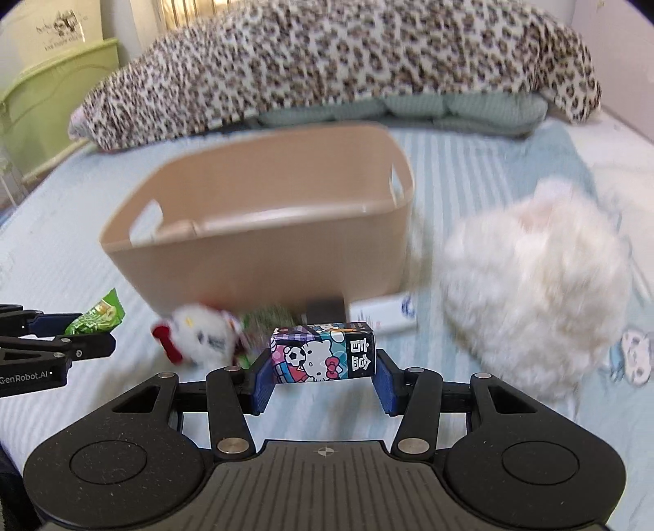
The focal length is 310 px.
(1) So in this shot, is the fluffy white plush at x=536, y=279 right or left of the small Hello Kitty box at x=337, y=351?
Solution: right
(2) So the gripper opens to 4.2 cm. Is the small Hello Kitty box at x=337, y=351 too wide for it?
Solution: no
